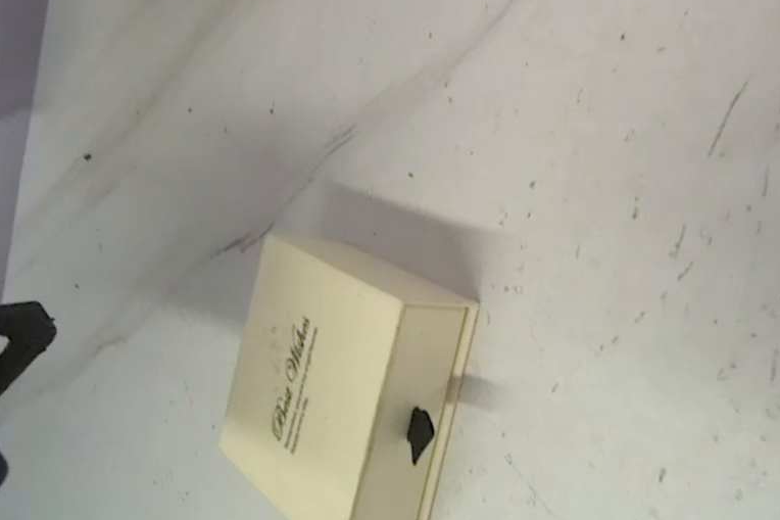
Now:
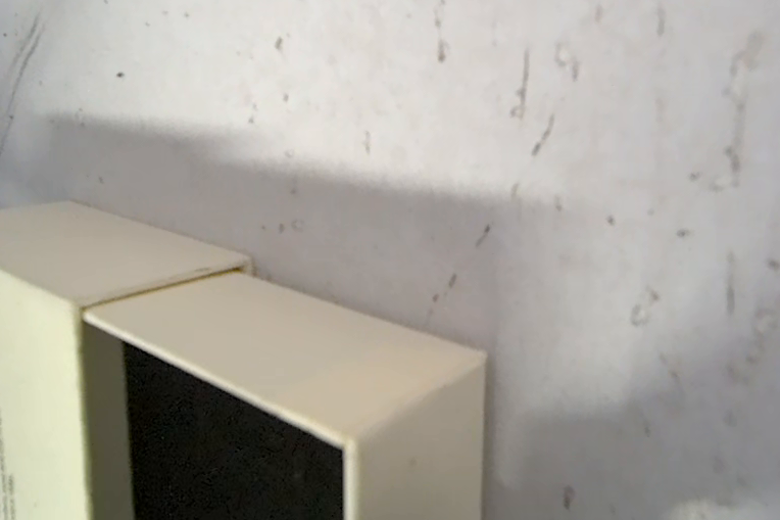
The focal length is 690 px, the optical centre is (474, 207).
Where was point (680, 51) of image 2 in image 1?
[766, 243]
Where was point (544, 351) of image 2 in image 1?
[663, 387]
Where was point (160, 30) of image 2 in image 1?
[451, 157]
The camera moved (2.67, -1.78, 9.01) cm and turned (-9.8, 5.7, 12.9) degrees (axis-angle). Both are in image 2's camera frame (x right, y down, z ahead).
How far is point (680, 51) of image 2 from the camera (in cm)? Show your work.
Match in image 1: (766, 243)
Lens distortion: small, but non-square pixels can throw off triangulation
Depth ≈ 8.5 cm
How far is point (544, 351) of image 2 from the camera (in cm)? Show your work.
Match in image 1: (663, 387)
Lens distortion: small, but non-square pixels can throw off triangulation
Depth ≈ 10.4 cm
